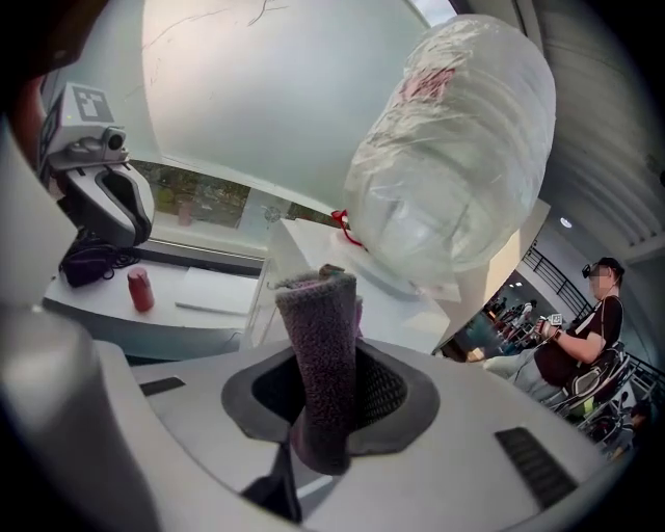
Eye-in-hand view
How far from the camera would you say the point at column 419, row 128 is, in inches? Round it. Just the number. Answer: 5
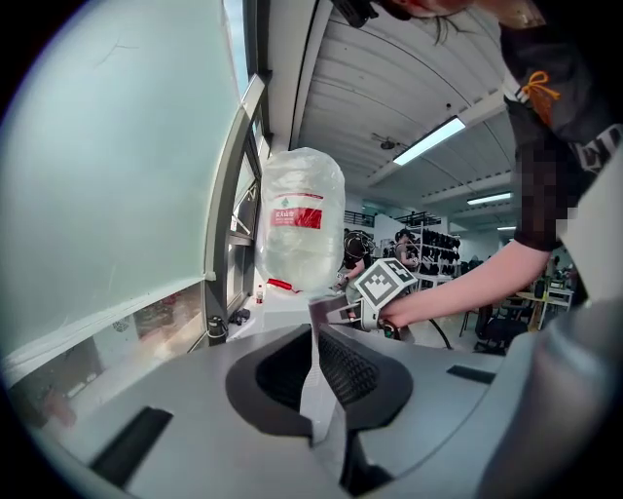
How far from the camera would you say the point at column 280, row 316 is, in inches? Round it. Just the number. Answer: 15
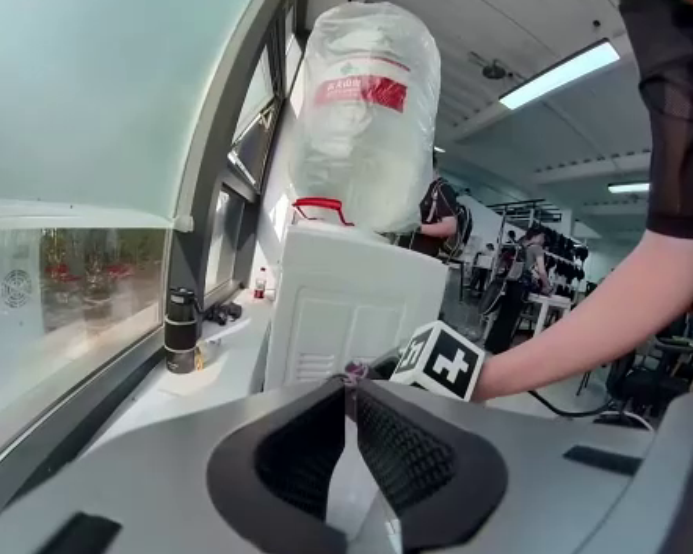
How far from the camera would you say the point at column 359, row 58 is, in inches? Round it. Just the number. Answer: 13
